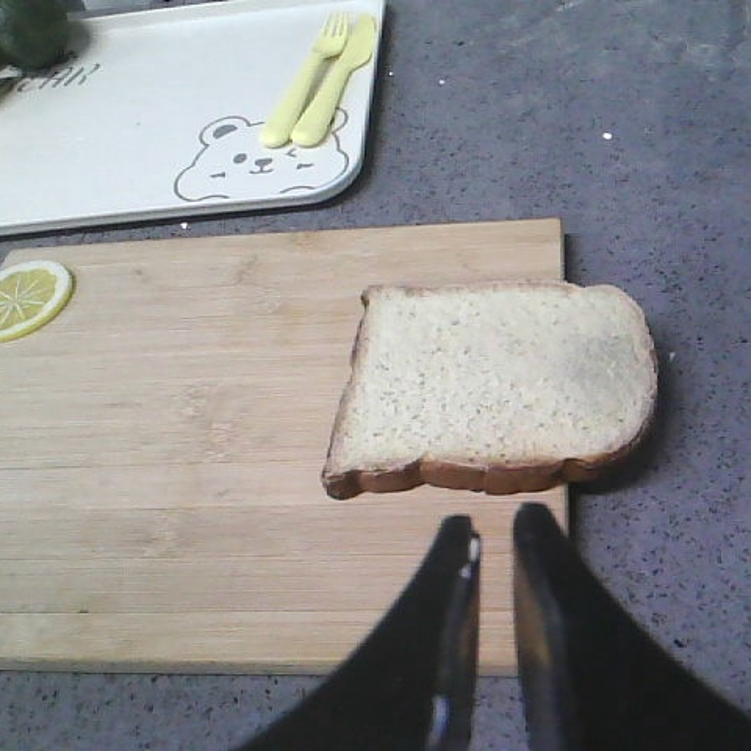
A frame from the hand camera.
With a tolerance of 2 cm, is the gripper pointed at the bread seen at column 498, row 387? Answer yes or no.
no
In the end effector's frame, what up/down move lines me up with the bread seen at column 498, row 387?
5.9 cm down
